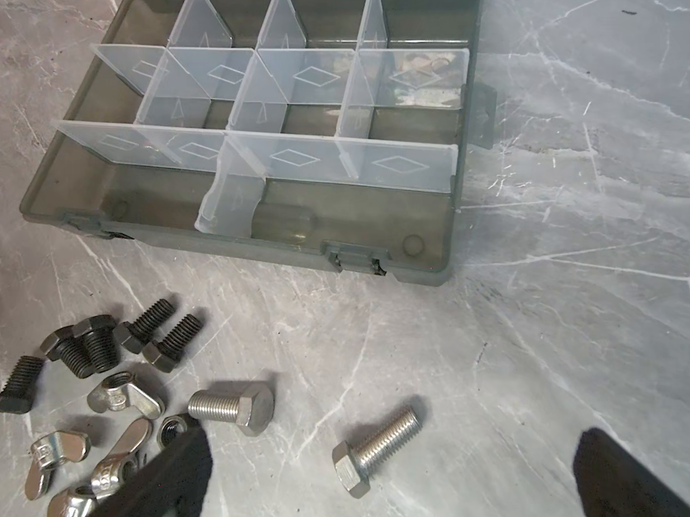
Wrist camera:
Question: After mirroring the image left-to-right, would the black bolt at (10, 401) sit to the left or right of the silver bolt at (353, 461)?
Answer: right

Question: Trimming a strip off just one side edge, which side, right or left, would you crop to cut out the silver bolt at (353, 461) but keep the black bolt at (10, 401)?
Answer: right

